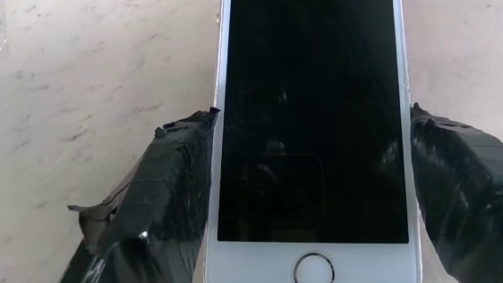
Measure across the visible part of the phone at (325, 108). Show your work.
True span: about 5.3 cm
Edge pixels: (219, 107), (408, 109)
Span in pixels = sqrt((408 - 219)^2 + (109 - 107)^2) = 189 px
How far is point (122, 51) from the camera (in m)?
0.112
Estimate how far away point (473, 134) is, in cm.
7.6
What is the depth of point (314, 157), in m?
0.095
